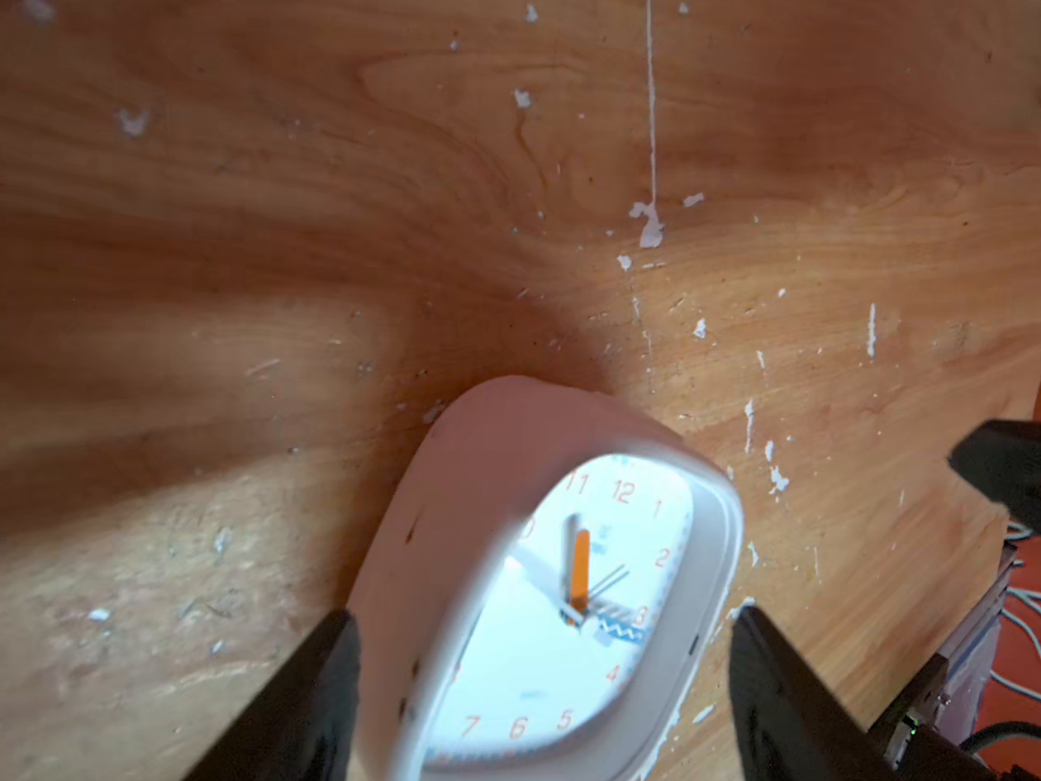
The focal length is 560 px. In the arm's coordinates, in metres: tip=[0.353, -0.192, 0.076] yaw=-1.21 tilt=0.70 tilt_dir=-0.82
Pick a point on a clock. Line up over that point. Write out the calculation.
Clock: pixel (549, 568)
Going straight down, the gripper lands at: (478, 570)
Gap right in the image ≈ 0.037 m
Gap up in the image ≈ -0.029 m
Image right, in the arm's axes = (cos(yaw), sin(yaw)) = (cos(-1.21), sin(-1.21)) = (0.353, -0.936)
Image up, in the arm's axes = (-sin(yaw), cos(yaw)) = (0.936, 0.353)
Move = gap right × image right + gap up × image up = 0.037 × (0.353, -0.936) + (-0.029) × (0.936, 0.353) = (-0.014, -0.045) m
New position = tip + move = (0.353, -0.192) + (-0.014, -0.045) = (0.339, -0.237) m
Distance to move = √((-0.014)² + (-0.045)²) = 0.047 m
Lined up already (within 0.02 m)? 0.047 ≥ 0.02, so no
